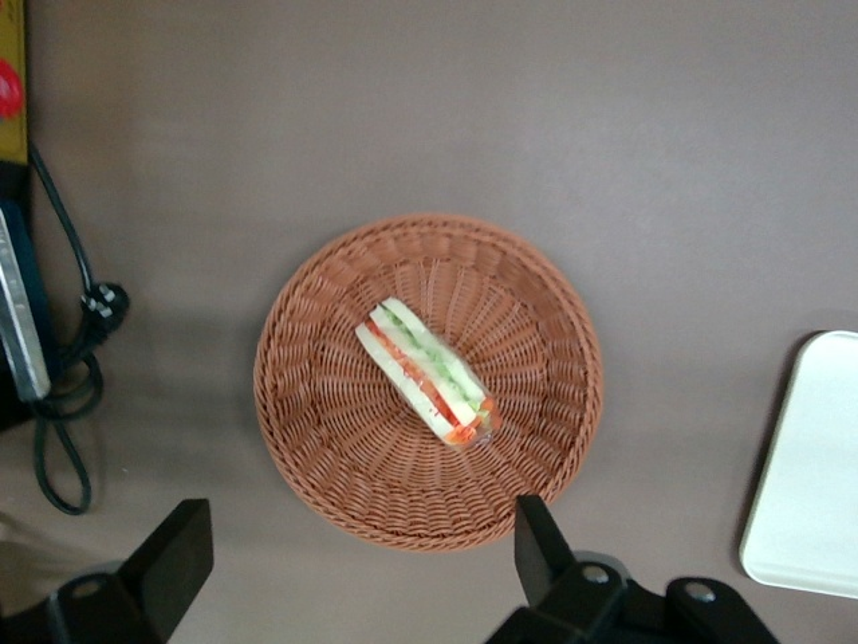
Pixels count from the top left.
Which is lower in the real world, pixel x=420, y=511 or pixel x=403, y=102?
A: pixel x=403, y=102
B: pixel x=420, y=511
A
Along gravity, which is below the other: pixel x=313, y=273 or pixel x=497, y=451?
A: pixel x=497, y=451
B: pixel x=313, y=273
A
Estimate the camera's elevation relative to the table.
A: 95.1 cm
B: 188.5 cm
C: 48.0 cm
C
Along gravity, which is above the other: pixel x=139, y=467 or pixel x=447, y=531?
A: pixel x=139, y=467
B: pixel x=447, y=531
B
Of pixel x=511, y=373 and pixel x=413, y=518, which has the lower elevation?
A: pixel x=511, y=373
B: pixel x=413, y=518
A
